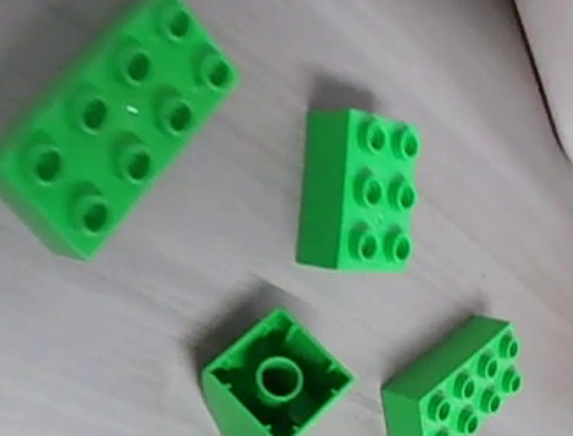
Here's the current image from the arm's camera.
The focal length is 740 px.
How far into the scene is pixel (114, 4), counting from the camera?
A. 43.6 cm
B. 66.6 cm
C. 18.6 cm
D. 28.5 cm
C.
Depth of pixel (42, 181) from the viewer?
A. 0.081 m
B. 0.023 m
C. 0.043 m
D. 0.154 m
D.
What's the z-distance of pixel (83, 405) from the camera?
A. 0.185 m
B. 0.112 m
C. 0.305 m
A.
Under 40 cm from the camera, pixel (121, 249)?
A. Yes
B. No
A.
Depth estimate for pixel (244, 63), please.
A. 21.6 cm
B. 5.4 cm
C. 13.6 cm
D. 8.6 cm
A.
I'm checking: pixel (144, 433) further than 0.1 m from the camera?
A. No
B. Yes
B.
